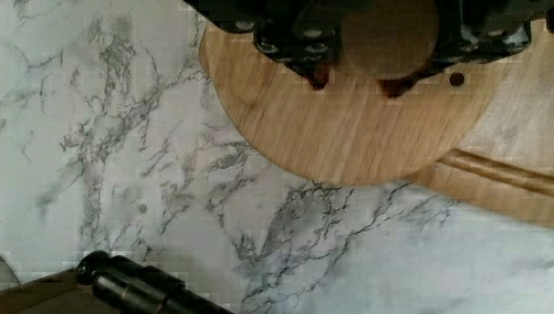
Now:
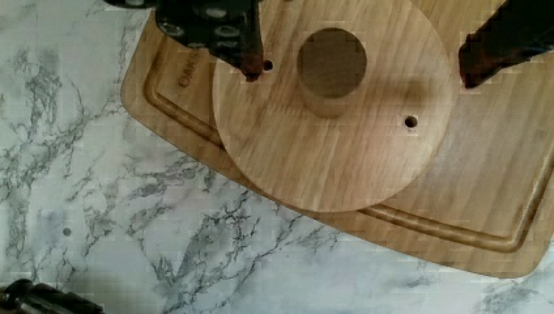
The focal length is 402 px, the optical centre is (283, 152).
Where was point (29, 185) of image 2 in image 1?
[103, 160]
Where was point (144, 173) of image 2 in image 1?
[223, 143]
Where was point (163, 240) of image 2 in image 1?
[245, 215]
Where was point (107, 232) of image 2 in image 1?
[185, 207]
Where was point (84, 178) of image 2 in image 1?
[160, 151]
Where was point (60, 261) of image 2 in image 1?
[135, 240]
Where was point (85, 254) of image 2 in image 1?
[162, 232]
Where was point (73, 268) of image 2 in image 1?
[149, 248]
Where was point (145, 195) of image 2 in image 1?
[225, 167]
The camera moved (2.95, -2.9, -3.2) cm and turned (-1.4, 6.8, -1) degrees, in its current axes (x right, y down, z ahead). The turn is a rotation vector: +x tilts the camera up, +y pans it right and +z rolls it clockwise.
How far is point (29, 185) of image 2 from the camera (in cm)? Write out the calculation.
Same point in image 1: (103, 160)
Lens distortion: small
With the camera's turn undone = (103, 160) rotated by (1.4, -6.8, 1) degrees = (42, 147)
Shift in y = 147 − 185 = -38 px
Pixels from centre = 147 − 152 = -5 px
Depth = (focal length × move down − pixels from centre × move ahead) ÷ shift = (402 × (-2.9) − (-5) × (-3.2)) ÷ (-38) = (-1165.8 − 16) ÷ (-38) = -1181.8 ÷ (-38) = 31.1 cm
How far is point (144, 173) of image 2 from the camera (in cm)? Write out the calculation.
Same point in image 1: (223, 143)
Lens distortion: small
With the camera's turn undone = (223, 143) rotated by (1.4, -6.8, 1) degrees = (173, 131)
Shift in y = 131 − 173 = -42 px
Pixels from centre = 131 − 152 = -21 px
Depth = (focal length × move down − pixels from centre × move ahead) ÷ shift = (402 × (-2.9) − (-21) × (-3.2)) ÷ (-42) = (-1165.8 − 67.2) ÷ (-42) = -1233 ÷ (-42) = 29.4 cm
